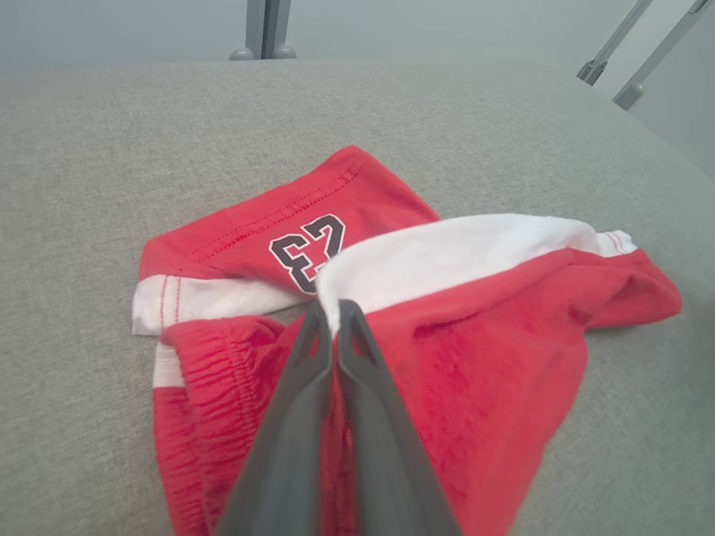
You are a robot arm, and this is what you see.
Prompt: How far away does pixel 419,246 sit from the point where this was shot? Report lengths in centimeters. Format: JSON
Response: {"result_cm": 15.3}

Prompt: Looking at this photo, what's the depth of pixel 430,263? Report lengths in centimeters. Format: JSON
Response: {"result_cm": 15.3}

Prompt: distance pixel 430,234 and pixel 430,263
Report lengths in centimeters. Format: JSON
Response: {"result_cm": 1.3}

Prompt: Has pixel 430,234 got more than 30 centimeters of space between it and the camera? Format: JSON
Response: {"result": false}

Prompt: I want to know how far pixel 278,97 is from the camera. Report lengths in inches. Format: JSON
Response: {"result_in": 11.0}

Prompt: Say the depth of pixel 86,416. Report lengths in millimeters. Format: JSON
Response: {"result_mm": 122}

